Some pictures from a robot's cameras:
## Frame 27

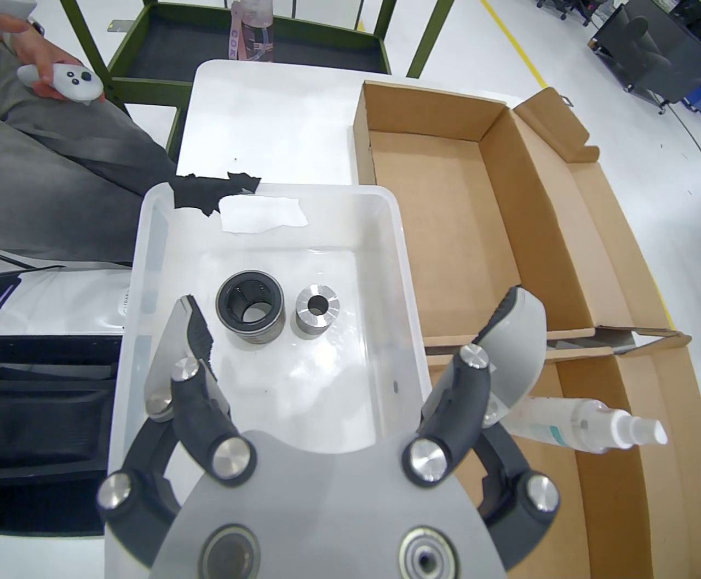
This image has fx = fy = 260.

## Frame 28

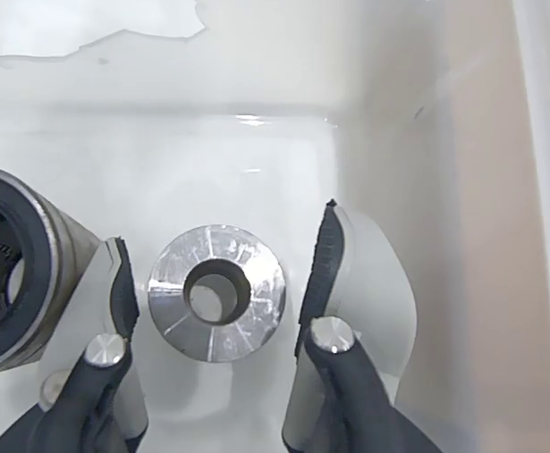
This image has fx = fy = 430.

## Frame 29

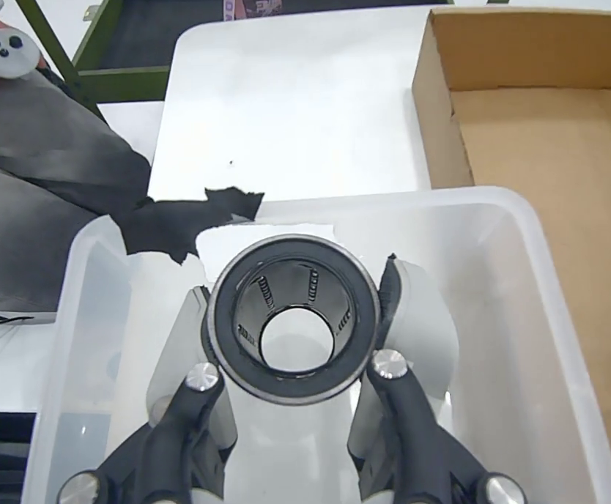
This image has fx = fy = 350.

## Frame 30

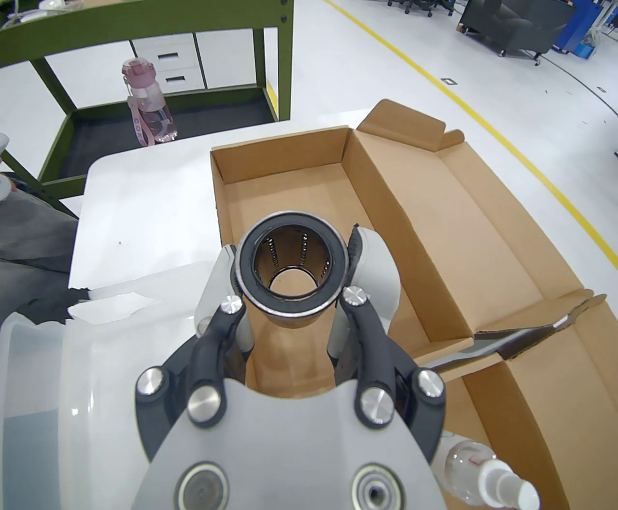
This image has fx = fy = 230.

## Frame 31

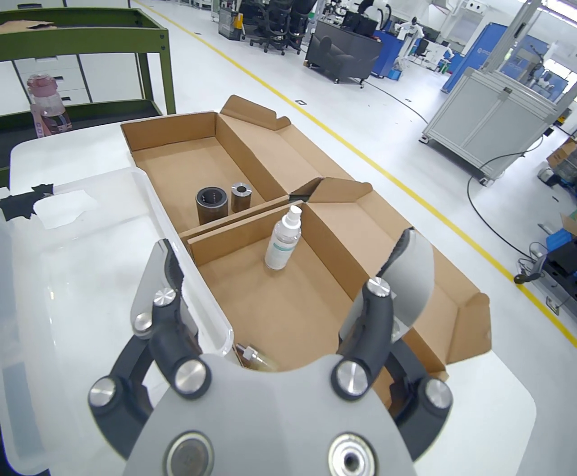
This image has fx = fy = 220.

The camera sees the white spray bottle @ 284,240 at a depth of 12.2 inches.
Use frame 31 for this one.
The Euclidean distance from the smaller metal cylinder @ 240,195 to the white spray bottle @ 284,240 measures 5.6 inches.
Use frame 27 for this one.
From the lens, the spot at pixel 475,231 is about 13.7 inches away.
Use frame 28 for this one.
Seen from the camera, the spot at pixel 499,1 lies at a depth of 3.8 inches.
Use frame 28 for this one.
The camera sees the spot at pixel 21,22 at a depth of 4.9 inches.
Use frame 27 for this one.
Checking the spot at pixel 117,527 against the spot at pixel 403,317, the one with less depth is the spot at pixel 117,527.
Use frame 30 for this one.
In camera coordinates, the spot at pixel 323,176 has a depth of 15.2 inches.
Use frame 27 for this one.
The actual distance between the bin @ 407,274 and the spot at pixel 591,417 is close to 6.8 inches.
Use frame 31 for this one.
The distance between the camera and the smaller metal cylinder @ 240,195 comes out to 15.7 inches.
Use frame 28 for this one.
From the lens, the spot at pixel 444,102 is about 4.6 inches away.
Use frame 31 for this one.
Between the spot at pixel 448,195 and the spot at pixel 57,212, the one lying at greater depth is the spot at pixel 448,195.
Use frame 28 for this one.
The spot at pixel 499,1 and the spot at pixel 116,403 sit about 4.6 inches from each other.
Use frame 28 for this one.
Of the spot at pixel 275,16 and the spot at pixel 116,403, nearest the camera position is the spot at pixel 116,403.
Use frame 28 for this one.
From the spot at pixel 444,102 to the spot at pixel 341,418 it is 3.4 inches.
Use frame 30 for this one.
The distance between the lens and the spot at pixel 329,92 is 64.6 inches.
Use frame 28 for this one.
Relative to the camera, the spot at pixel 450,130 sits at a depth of 4.5 inches.
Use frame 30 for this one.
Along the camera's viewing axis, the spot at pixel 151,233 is 13.2 inches out.
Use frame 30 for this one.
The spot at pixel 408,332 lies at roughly 10.6 inches from the camera.
